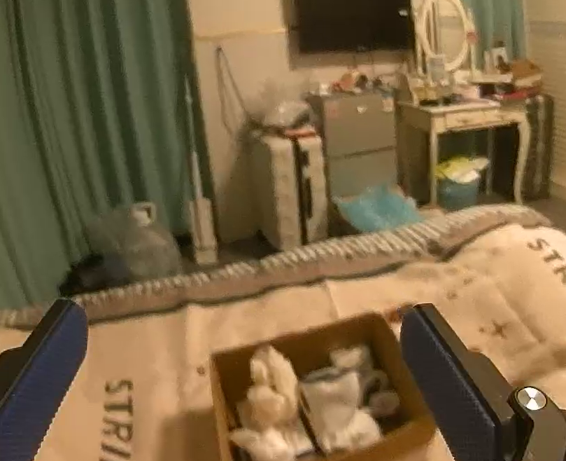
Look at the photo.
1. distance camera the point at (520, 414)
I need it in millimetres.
74 mm.
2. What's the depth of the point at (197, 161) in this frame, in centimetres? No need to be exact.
227 cm.
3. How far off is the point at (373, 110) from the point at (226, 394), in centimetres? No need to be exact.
177 cm.
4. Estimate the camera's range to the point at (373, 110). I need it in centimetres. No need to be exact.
202 cm.
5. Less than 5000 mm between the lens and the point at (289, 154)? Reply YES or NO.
YES.
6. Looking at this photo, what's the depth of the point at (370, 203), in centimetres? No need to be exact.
184 cm.
